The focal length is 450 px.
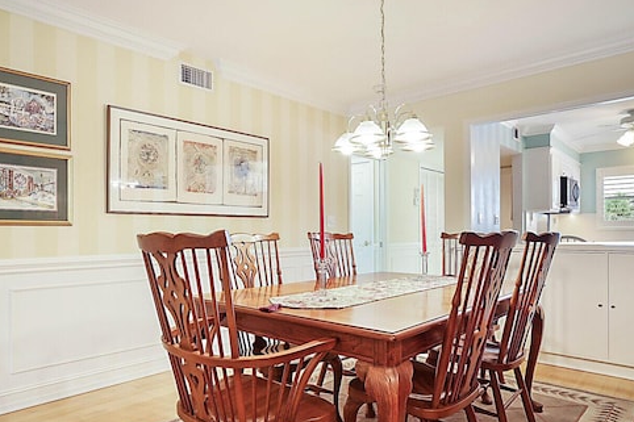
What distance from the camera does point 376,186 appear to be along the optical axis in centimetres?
544

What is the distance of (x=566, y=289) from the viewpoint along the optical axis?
12.0ft

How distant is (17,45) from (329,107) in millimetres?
2987

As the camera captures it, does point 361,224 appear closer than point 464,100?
No

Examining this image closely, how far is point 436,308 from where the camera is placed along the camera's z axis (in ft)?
6.13

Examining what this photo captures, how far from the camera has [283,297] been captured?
82.3 inches

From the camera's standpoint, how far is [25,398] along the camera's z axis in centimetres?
256

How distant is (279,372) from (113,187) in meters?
1.76

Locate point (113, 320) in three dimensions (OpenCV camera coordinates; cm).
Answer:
(-144, 77, 306)

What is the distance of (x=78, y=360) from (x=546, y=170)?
4.84 m

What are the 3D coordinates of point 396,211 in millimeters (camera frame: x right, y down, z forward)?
(1005, 8, 5852)

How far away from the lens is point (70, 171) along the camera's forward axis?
284 cm

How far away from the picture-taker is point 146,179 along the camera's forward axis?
3254 mm

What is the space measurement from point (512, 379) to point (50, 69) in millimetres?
3712

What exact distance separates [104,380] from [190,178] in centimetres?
160

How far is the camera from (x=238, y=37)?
3.35 m

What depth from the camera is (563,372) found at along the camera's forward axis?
345 cm

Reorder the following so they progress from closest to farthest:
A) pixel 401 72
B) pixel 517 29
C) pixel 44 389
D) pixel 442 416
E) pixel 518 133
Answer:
pixel 442 416 → pixel 44 389 → pixel 517 29 → pixel 401 72 → pixel 518 133

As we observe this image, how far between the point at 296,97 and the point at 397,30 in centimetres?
148

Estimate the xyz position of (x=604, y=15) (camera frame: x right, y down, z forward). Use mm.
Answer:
(1858, -1267, 3123)

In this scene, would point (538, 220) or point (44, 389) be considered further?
point (538, 220)

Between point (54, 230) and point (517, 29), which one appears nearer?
point (54, 230)

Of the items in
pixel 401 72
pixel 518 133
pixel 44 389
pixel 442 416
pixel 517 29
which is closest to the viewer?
pixel 442 416
